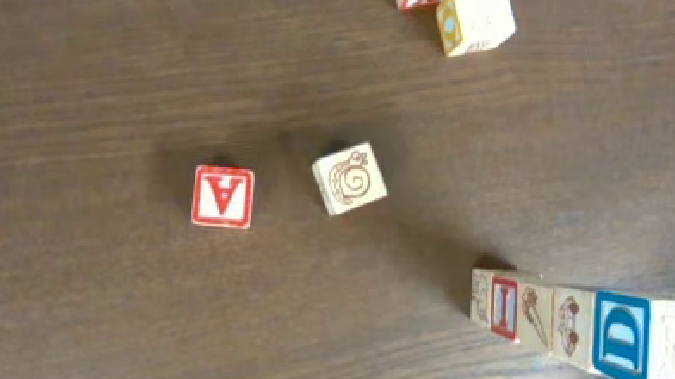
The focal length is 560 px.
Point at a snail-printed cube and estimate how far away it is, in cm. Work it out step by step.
Position in the image: (345, 171)
Opposite edges: (321, 189), (377, 168)
Size in pixels = sqrt((377 - 321)^2 + (189 - 168)^2) = 60 px
Physical size: about 3.2 cm
Depth = focal length * physical size / size in pixels = 560 * 3.2 / 60 = 29.9 cm
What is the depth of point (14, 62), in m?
0.312
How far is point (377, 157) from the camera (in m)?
0.328
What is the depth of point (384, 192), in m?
0.296
